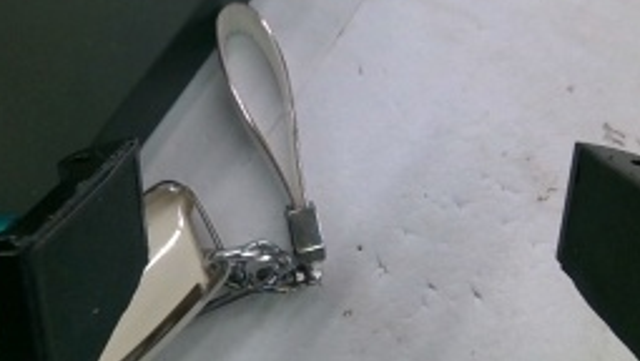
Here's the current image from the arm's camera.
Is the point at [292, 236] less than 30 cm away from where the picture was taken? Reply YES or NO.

YES.

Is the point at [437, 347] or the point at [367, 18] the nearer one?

The point at [437, 347] is closest.

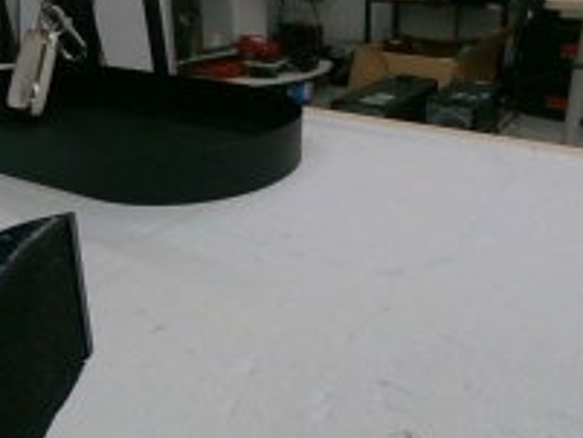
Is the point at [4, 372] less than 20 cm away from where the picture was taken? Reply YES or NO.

YES.

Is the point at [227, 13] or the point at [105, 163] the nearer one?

The point at [105, 163] is closest.

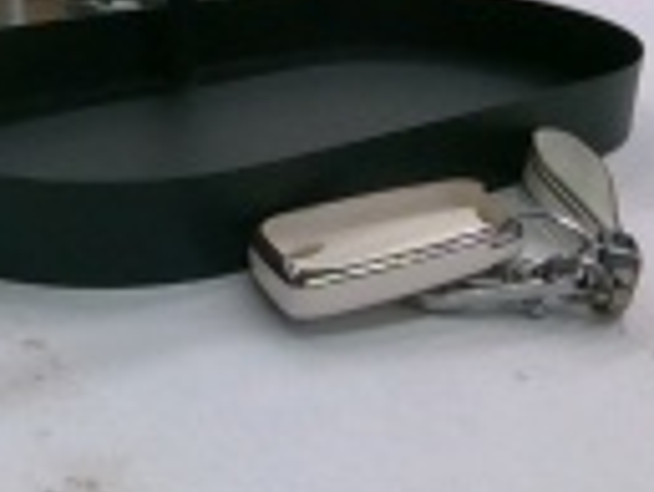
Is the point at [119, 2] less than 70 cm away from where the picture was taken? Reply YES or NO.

NO.

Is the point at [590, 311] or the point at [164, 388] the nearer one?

The point at [164, 388] is closest.

